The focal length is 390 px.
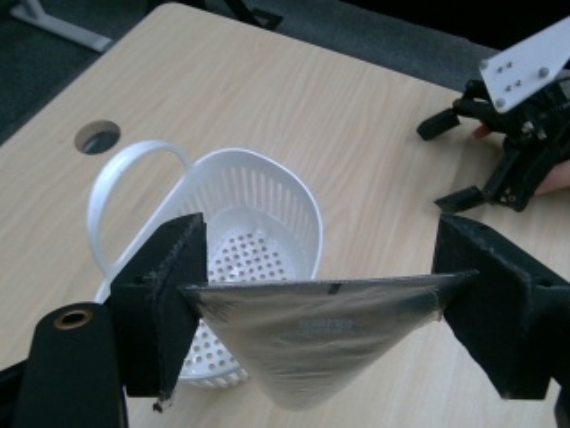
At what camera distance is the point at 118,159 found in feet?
0.695

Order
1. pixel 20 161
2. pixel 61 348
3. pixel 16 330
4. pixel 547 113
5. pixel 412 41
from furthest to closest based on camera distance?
pixel 412 41
pixel 20 161
pixel 16 330
pixel 547 113
pixel 61 348

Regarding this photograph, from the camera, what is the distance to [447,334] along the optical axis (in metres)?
0.320

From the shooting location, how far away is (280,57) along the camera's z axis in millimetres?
493

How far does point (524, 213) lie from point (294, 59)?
12.53 inches

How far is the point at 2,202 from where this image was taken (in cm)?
38.2

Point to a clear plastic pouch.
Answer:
(314, 334)

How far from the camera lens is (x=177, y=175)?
15.80 inches

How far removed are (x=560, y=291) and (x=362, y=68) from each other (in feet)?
1.525

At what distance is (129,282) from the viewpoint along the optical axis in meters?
0.069

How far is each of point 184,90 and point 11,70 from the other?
1.402 metres

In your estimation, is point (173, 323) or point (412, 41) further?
point (412, 41)

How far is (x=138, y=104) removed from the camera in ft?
1.484

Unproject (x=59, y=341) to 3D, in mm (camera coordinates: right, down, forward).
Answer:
(-35, 20, 61)

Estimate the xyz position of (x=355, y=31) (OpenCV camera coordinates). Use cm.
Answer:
(28.1, -73.1, 154.1)

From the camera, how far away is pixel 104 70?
481mm

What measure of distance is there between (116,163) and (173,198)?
0.207 feet

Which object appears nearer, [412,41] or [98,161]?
[98,161]
